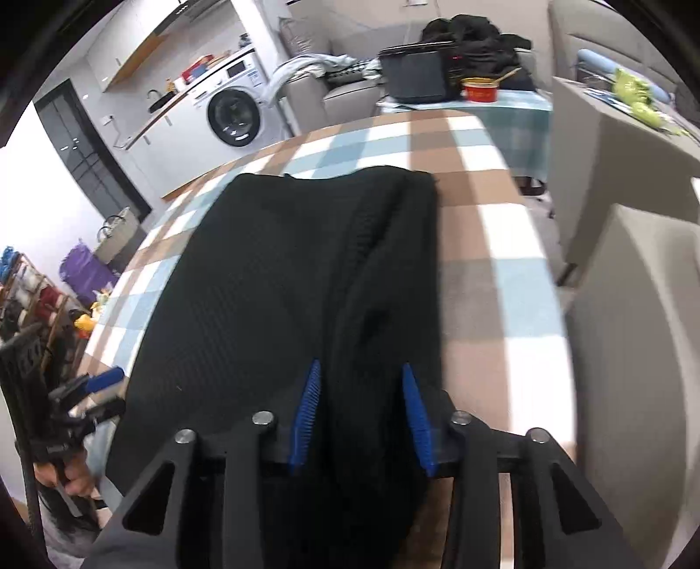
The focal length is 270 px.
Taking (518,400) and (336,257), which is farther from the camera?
(336,257)

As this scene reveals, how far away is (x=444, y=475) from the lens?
63 mm

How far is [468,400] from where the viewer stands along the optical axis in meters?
0.143

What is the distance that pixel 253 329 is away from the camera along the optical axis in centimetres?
19.0

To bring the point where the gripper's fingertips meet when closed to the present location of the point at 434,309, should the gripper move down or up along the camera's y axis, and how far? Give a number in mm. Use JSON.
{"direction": "up", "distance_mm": 31}

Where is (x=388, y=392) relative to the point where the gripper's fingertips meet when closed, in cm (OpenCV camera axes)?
(1.3, 1.1, 0.5)

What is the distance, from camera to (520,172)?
0.806 m

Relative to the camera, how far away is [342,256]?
188 mm

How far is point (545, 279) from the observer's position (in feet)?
0.553

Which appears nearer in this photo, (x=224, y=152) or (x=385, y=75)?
(x=385, y=75)

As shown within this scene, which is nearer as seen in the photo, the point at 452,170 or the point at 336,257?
the point at 336,257

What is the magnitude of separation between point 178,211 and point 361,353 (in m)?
0.591

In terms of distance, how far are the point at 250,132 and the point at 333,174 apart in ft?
6.300

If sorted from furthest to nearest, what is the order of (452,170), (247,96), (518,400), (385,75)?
1. (247,96)
2. (385,75)
3. (452,170)
4. (518,400)

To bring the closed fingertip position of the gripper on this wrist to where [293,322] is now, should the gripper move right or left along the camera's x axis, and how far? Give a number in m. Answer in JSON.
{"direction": "left", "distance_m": 0.048}

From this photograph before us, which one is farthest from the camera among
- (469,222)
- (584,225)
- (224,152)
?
(224,152)

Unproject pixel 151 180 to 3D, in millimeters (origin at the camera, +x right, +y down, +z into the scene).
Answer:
(-2589, -1501, 2290)

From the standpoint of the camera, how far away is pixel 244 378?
0.170m

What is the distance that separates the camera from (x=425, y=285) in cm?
17.0

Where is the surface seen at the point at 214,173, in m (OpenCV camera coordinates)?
(-0.373, -0.324, 0.550)

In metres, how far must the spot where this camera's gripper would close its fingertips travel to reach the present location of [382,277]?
0.065

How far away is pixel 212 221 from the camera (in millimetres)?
300

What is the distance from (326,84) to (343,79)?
0.116 metres

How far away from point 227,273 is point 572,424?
0.301m

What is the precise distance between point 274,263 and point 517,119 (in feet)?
3.059

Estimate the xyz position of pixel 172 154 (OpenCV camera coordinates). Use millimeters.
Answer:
(-1993, -1558, 1983)

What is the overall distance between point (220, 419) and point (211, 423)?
0.010m
